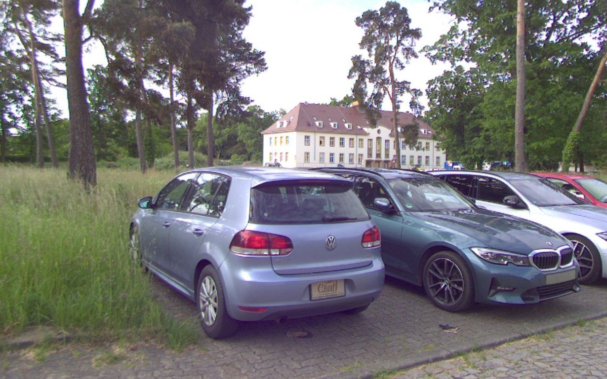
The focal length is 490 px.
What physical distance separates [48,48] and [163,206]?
166 ft

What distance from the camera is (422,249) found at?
5808mm

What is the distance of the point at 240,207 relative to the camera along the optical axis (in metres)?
4.17

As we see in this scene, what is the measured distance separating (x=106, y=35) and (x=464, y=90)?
74138 mm

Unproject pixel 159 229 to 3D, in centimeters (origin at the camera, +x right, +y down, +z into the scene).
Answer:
(-166, 43, 556)

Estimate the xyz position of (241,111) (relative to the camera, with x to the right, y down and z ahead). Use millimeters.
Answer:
(-6560, -7946, 51079)

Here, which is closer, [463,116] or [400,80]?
[400,80]

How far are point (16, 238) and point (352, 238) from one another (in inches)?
124

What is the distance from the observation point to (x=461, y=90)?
246 feet

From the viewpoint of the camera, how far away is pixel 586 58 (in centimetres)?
5299

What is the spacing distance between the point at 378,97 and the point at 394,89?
2.37 metres

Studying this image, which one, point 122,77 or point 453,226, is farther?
point 122,77

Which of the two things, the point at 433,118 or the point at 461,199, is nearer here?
the point at 461,199

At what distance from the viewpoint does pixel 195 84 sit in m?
11.0

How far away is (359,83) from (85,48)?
56713 mm

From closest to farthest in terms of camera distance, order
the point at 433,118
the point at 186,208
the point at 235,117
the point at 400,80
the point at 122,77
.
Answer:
the point at 186,208 < the point at 122,77 < the point at 235,117 < the point at 400,80 < the point at 433,118

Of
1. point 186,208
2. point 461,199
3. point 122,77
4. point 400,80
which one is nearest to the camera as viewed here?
point 186,208

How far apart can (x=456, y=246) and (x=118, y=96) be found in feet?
29.4

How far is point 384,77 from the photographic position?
207 feet

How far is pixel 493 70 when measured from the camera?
4803cm

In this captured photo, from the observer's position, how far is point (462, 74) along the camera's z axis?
77.9 metres

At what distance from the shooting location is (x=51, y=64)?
48901mm

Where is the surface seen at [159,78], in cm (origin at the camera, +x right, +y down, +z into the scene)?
(-1619, -1198, 5354)
